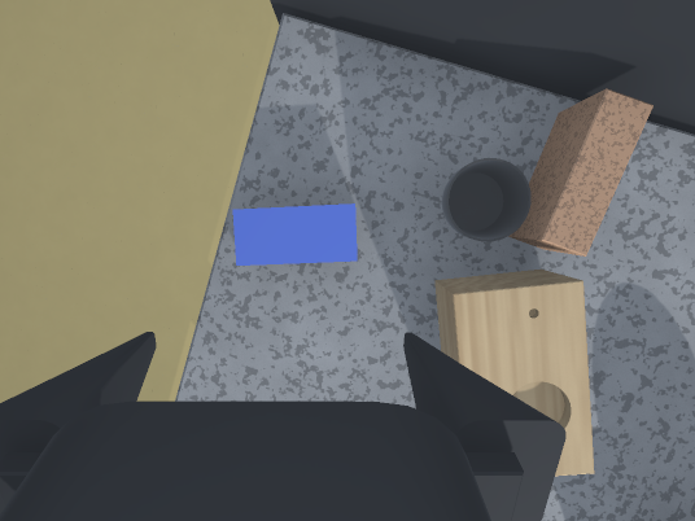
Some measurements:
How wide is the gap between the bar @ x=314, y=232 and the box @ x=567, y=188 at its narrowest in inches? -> approx. 4 inches
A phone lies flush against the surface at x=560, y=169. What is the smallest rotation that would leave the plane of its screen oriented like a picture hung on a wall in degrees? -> approx. 0°
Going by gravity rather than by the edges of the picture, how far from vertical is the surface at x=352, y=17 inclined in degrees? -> approx. 0°
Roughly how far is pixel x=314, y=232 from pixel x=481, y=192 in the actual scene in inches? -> approx. 4 inches
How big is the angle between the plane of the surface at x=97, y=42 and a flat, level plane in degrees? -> approx. 0°
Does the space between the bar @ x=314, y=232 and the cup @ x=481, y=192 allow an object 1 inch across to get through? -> yep
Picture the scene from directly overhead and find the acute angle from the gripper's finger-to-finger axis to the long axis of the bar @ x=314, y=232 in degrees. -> approx. 3°
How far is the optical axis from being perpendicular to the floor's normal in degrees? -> approx. 85°
